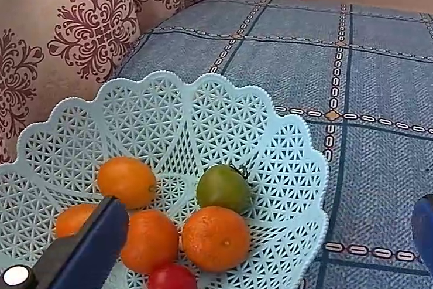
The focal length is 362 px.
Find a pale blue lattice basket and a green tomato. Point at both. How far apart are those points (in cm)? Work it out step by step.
Pale blue lattice basket: pixel (271, 138), depth: about 24.6 cm
Green tomato: pixel (223, 187), depth: about 21.9 cm
Offset across the image: about 4.2 cm
Depth offset = 24.6 - 21.9 = 2.7 cm
Distance = sqrt(offset across the image^2 + depth offset^2) = sqrt(4.2^2 + 2.7^2) = 5.0 cm
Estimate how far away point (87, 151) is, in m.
0.252
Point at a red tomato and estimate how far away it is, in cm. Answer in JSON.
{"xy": [173, 288], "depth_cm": 16.7}
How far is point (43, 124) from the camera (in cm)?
23.1
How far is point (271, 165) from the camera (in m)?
0.240
